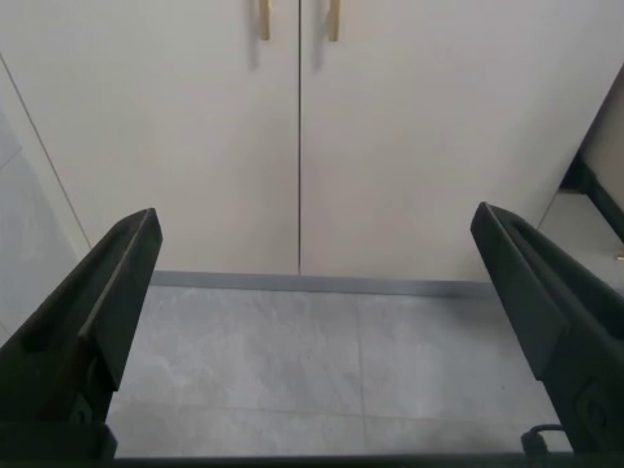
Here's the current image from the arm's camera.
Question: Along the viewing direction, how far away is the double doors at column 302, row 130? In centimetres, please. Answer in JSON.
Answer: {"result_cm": 59.8}

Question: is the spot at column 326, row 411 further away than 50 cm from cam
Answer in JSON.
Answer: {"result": true}

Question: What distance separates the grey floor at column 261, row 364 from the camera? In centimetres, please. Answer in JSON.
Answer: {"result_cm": 81.6}

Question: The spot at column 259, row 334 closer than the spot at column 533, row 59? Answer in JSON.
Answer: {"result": false}

